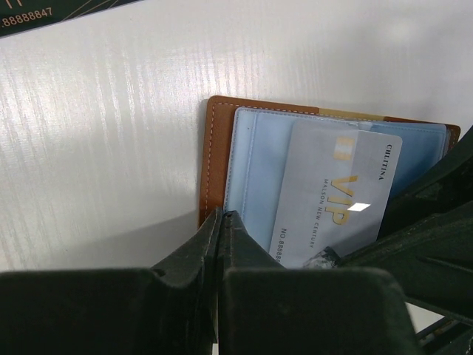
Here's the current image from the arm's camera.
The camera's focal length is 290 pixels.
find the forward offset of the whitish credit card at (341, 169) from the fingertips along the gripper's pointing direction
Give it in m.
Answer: 0.013 m.
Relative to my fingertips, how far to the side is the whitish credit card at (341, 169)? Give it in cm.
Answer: Right 5.6 cm.
